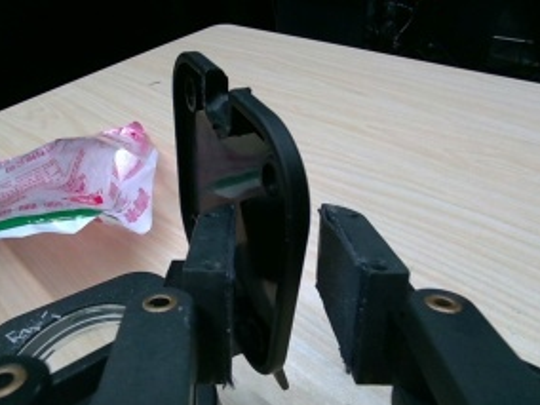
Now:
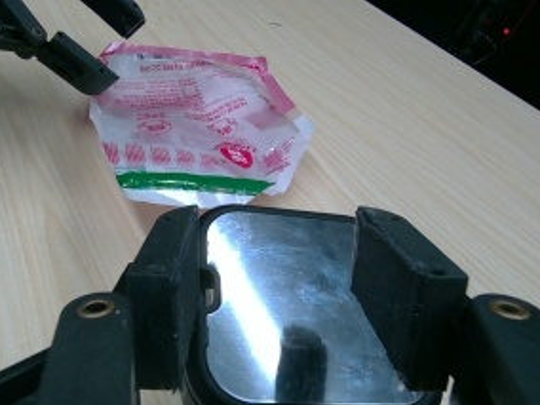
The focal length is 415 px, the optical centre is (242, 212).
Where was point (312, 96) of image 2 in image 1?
hidden
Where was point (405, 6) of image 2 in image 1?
[311, 9]
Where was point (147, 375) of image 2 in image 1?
on the gripper
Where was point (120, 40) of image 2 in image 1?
[7, 157]
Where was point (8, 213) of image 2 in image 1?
out of view
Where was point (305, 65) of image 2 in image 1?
hidden
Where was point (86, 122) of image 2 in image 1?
out of view
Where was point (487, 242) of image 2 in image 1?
[378, 208]
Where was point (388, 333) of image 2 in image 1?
on the gripper
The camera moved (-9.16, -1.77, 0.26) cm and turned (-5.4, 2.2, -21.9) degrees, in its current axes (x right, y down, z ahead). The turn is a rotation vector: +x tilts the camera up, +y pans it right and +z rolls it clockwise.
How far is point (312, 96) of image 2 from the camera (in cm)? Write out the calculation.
Match in image 1: hidden, so can't triangulate
Estimated depth ≈ 39.2 cm
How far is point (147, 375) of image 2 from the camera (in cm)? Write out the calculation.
Match in image 1: it moves with the camera, so can't triangulate
Estimated depth ≈ 7.5 cm
